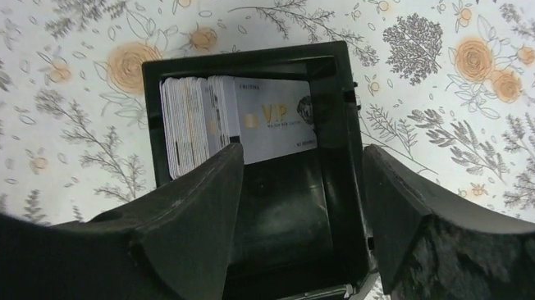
Q: Compared with the pale grey VIP credit card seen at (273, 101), is the black box seen at (299, 254) down or up in the picture?
A. up
B. down
A: B
Q: So, are my fingers currently right of the pale grey VIP credit card?
A. No
B. Yes
A: B
